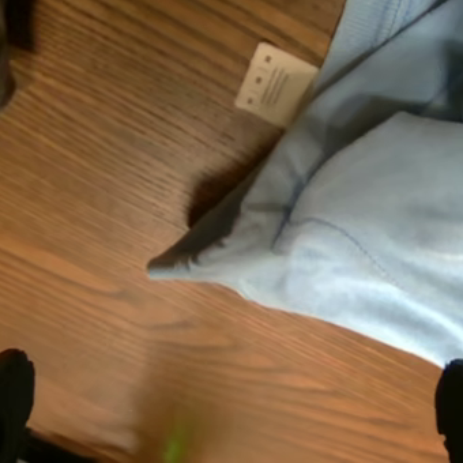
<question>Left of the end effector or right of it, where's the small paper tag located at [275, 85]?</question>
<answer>right</answer>
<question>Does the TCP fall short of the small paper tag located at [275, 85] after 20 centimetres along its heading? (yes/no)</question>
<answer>no</answer>
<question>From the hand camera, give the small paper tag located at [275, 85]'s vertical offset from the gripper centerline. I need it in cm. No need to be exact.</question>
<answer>up: 4 centimetres</answer>
